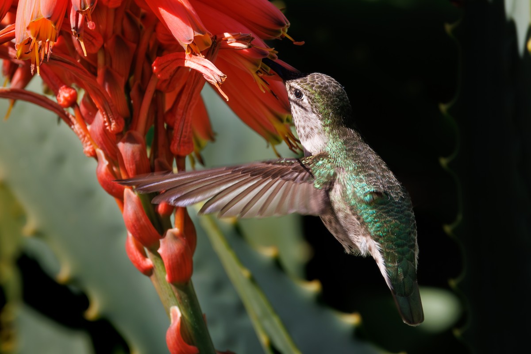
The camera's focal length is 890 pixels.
Of the orange flower bud at 138,221 and the hummingbird, the one sitting further away is the hummingbird.
From the hummingbird at 318,187 to the orange flower bud at 138,221 it is 4.7 cm.
